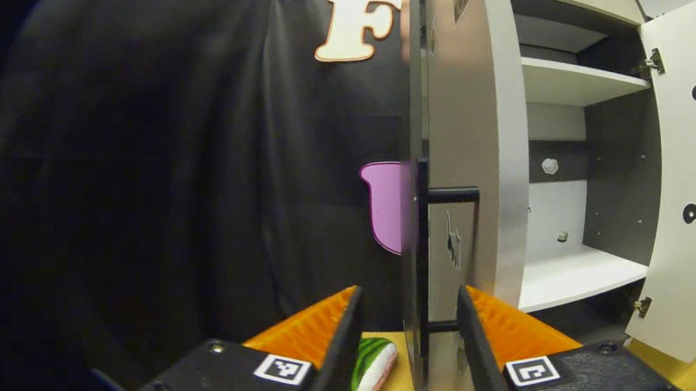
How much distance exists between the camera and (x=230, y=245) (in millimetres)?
590

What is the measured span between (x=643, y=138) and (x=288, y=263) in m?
0.90

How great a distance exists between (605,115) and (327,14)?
789 millimetres

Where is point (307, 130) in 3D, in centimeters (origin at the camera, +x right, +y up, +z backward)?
(-10.5, 18.1, -70.2)

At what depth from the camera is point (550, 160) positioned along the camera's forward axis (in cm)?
55.7

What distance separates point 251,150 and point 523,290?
2.223 ft

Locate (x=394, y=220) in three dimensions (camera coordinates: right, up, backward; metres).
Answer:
(0.112, -0.070, -0.700)

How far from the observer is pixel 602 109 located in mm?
440

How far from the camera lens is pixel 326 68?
67.2 cm

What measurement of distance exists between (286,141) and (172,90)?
0.36 metres

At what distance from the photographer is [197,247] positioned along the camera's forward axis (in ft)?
1.59

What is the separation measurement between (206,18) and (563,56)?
2.762 ft

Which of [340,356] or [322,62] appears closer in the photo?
[340,356]

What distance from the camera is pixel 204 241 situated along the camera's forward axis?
505 millimetres

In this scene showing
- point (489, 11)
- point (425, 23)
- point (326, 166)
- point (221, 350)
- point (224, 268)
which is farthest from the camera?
point (326, 166)

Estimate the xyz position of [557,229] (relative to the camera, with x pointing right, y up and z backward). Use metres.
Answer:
(0.514, -0.114, -0.580)

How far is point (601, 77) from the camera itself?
0.29m

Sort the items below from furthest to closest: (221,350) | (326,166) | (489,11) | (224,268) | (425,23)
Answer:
(326,166)
(224,268)
(425,23)
(489,11)
(221,350)

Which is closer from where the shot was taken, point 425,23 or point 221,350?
point 221,350

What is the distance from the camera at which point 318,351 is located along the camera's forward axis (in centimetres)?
9.0

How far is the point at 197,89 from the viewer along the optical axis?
458mm
